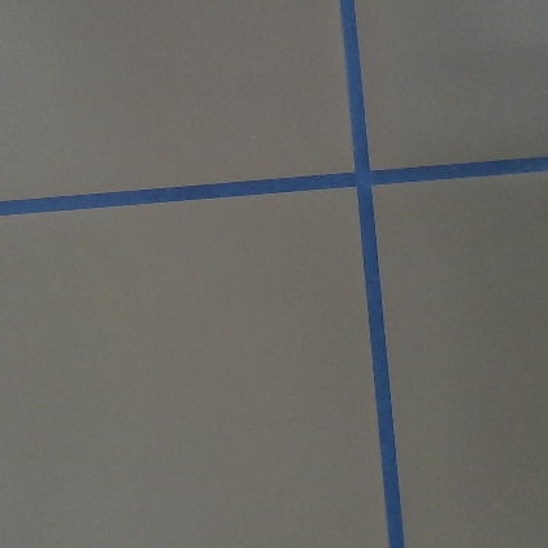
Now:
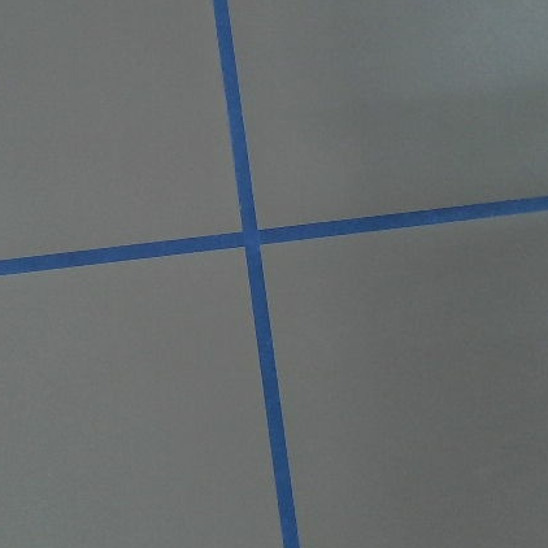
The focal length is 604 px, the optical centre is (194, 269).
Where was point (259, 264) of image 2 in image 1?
[369, 203]
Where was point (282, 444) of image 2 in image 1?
[384, 375]
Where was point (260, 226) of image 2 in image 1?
[372, 167]
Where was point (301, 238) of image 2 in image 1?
[412, 180]
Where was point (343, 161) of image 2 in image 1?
[457, 107]
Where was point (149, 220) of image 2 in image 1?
[266, 157]
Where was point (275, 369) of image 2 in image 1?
[381, 304]
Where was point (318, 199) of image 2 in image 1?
[431, 143]
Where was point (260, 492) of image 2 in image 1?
[361, 418]
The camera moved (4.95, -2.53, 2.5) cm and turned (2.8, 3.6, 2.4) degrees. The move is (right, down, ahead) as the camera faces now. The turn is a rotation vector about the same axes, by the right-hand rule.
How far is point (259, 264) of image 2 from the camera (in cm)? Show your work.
In image 1: (369, 203)
Lens distortion: small
Without the rotation = (369, 203) rotated by (-2.8, -3.6, -2.4) degrees = (326, 227)
Parallax in x = 326 - 259 = 67 px
Pixels from centre = 326 - 194 = 132 px
Depth = (focal length * move right - pixels from centre * move ahead) / parallax = (604 * 4.95 - 132 * 2.5) / 67 = (2989.8 - 330) / 67 = 2659.8 / 67 = 39.7 cm
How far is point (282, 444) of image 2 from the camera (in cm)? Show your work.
In image 1: (384, 375)
Lens distortion: small
Without the rotation = (384, 375) rotated by (-2.8, -3.6, -2.4) degrees = (349, 396)
Parallax in x = 349 - 282 = 67 px
Pixels from centre = 349 - 194 = 155 px
Depth = (focal length * move right - pixels from centre * move ahead) / parallax = (604 * 4.95 - 155 * 2.5) / 67 = (2989.8 - 387.5) / 67 = 2602.3 / 67 = 38.8 cm
